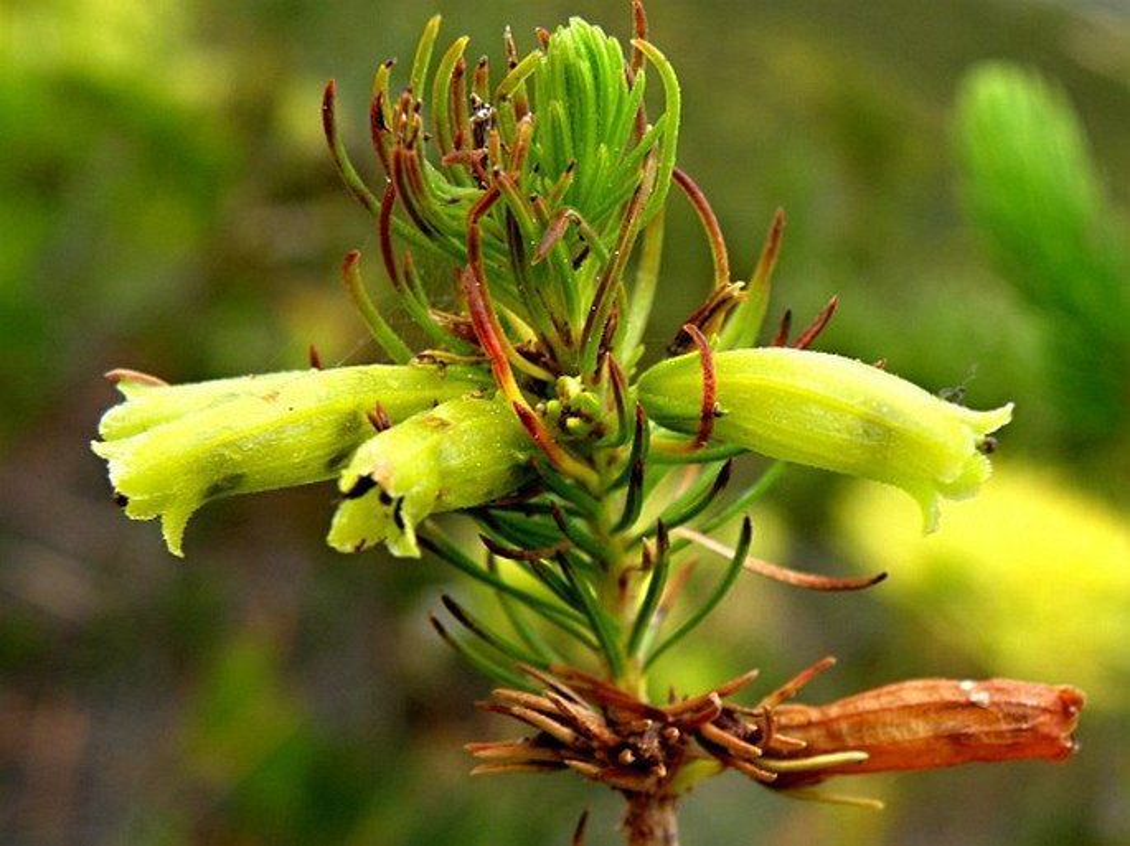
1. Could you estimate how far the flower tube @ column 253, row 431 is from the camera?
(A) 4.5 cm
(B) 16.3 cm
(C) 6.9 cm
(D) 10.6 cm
(D) 10.6 cm
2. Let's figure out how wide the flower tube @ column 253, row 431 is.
0.6 cm
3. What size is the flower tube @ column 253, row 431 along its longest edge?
1.9 cm
